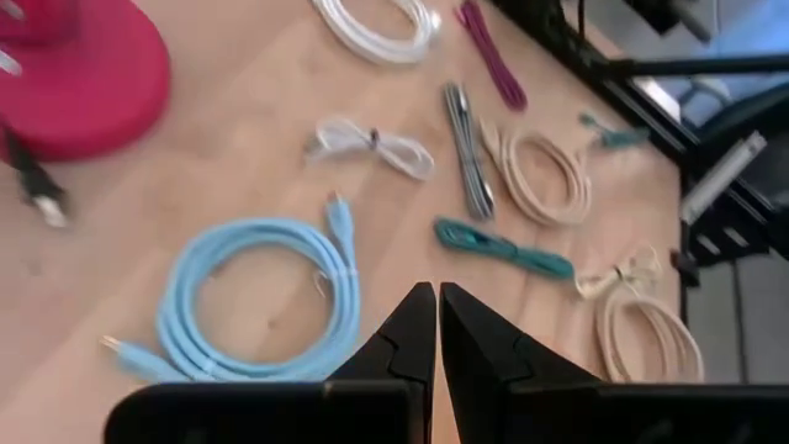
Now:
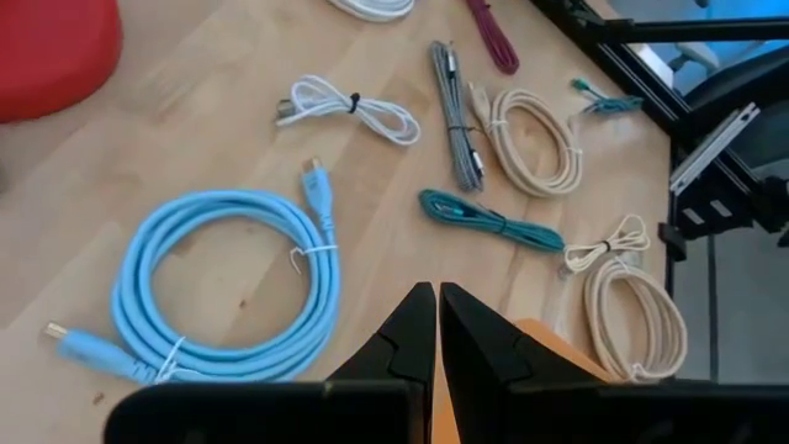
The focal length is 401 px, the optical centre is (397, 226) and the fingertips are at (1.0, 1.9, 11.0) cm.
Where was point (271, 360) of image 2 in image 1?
[297, 375]
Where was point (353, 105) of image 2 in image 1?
[373, 143]
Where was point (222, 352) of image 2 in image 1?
[253, 367]
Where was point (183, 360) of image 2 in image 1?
[218, 373]
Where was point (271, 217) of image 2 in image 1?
[299, 244]
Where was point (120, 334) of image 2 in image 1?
[164, 348]
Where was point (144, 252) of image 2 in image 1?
[187, 274]
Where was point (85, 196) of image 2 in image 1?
[137, 224]
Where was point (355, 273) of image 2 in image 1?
[374, 296]
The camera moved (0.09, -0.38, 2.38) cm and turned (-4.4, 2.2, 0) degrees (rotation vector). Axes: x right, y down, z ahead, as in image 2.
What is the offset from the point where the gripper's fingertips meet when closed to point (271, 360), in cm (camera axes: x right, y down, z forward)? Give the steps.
Match in image 1: (297, 375)
Lens distortion: small
Without the rotation = (297, 375) rotated by (4.4, -2.2, 0) degrees = (283, 342)
Disparity in y = 342 − 360 = -18 px
Pixels from centre = 342 − 226 = 116 px
Depth = (focal length × move down − pixels from centre × move ahead) / disparity = (401 × (-0.38) − 116 × 2.38) / (-18) = (-152.38 − 276.08) / (-18) = -428.46 / (-18) = 23.8 cm
Right of the camera = (x − centre x) × depth / focal length = (271 − 397) × 23.8 / 401 = -7.5 cm
Down from the camera = (y − centre y) × depth / focal length = (360 − 226) × 23.8 / 401 = 8.0 cm
Offset = (right, down, depth) − fingertips = (-7.5, 8.0, 23.8) − (1.0, 1.9, 11.0) = (-8.5, 6.1, 12.8) cm
If I closed now, would that point be between the fingertips? no
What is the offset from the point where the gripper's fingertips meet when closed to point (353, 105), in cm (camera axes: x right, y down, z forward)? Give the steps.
Match in image 1: (373, 143)
Lens distortion: small
Without the rotation = (373, 143) rotated by (4.4, -2.2, 0) degrees = (357, 110)
Disparity in y = 110 − 105 = 5 px, too small to triangulate
Estimated depth ≈ 32.5 cm
Right of the camera = (x − centre x) × depth / focal length = (353 − 397) × 32.5 / 401 = -3.6 cm
Down from the camera = (y − centre y) × depth / focal length = (105 − 226) × 32.5 / 401 = -9.8 cm
Offset = (right, down, depth) − fingertips = (-3.6, -9.8, 32.5) − (1.0, 1.9, 11.0) = (-4.6, -11.7, 21.5) cm
If I closed now, would that point be between the fingertips? no
